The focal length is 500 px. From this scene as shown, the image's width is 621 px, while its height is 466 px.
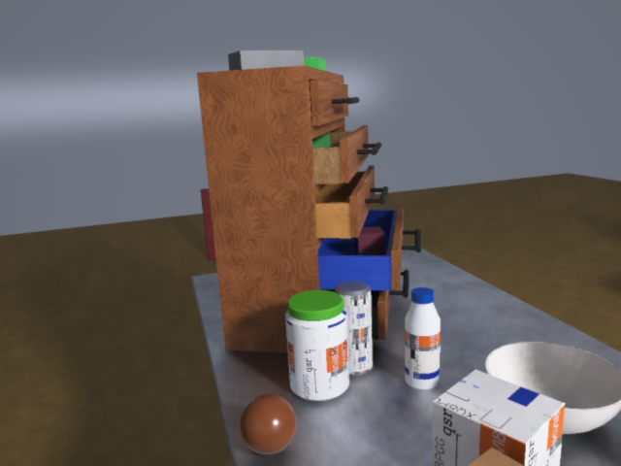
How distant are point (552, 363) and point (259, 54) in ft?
2.02

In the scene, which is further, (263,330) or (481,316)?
(481,316)

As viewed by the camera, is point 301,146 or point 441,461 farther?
point 301,146

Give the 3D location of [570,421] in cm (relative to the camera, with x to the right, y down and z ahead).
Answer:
(28.7, 20.9, 55.7)

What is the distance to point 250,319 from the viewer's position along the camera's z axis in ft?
2.72

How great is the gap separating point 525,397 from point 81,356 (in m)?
2.08

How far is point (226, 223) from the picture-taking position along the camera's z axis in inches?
31.16

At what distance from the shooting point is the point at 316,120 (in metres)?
0.75

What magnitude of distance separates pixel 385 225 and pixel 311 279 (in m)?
0.38

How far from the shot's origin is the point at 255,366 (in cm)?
79.4

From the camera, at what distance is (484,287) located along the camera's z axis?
1.06 metres

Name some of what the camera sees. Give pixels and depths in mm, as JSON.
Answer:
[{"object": "box", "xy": [265, 59], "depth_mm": 777}, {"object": "block", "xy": [370, 242], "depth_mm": 936}, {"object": "jar", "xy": [317, 345], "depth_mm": 665}, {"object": "bowl", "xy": [563, 380], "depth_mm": 678}]

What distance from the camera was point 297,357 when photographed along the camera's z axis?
2.237 ft

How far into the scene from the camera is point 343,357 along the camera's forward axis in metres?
0.69

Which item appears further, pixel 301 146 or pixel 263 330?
pixel 263 330

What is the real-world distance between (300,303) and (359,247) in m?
0.28

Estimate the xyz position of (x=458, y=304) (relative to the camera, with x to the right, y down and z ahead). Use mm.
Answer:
(289, 140, 985)

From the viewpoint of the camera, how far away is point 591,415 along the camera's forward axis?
54.9 centimetres
